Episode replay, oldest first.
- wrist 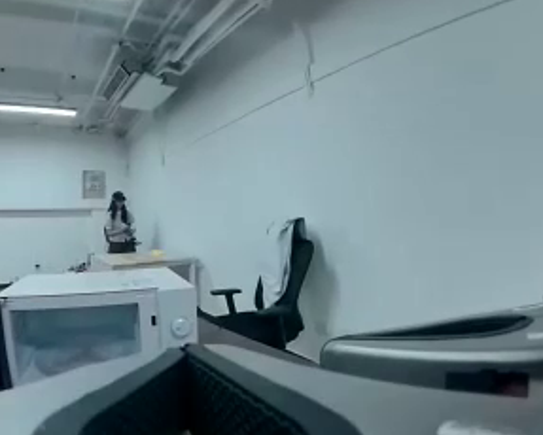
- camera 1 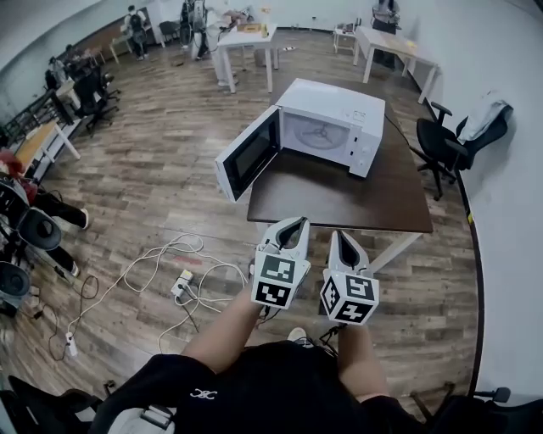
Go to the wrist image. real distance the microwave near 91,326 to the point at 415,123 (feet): 6.4
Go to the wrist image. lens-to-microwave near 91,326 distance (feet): 2.3
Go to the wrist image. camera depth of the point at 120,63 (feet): 9.7
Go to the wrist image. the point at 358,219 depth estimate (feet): 6.5
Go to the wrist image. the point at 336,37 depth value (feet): 6.6
